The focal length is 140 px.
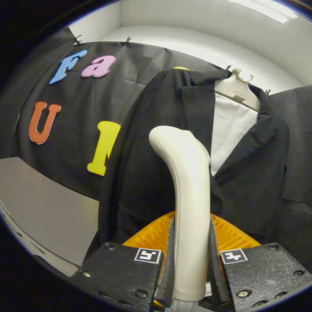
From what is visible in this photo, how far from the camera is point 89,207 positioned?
346 millimetres

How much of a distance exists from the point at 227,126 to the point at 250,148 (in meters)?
0.069

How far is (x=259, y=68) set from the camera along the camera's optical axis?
78.0 centimetres

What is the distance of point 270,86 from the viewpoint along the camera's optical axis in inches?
30.62

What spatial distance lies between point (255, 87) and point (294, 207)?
0.566m

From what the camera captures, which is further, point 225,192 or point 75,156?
point 75,156

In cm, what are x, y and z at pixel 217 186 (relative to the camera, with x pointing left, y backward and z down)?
(-10.0, -21.3, 6.0)

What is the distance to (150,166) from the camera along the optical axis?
0.224 meters

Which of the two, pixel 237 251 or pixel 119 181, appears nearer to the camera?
pixel 237 251

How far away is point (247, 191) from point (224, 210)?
0.064m

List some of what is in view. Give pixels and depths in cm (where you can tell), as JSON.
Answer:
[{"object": "garment steamer", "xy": [187, 182]}, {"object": "black jacket", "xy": [143, 166], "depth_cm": 22.6}, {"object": "white panel", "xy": [229, 130], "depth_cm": 24.5}, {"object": "grey tabletop", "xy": [39, 203]}, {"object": "white hanger", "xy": [237, 89]}]

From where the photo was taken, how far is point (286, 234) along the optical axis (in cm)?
29.6

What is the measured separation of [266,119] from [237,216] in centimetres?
24.9

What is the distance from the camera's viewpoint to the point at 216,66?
28.68 inches

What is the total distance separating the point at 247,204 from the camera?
216 mm

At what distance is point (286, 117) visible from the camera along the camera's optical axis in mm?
460

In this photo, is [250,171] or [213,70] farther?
[213,70]

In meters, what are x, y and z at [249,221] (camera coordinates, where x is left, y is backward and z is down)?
(-0.181, -0.210, 0.160)
